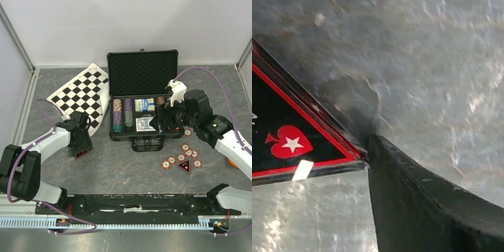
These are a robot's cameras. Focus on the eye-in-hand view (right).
Does the camera see the spot at pixel 372,64 from a shorter distance than the spot at pixel 477,130?
yep

Judge whether the spot at pixel 469,164 lies more than 0.09 m away from the camera.
yep

How far away from the viewer does the spot at pixel 330,241 sit?
Maybe 0.186 m.

Is it the case that the spot at pixel 355,138 is closer to the camera than the spot at pixel 283,107?
nope

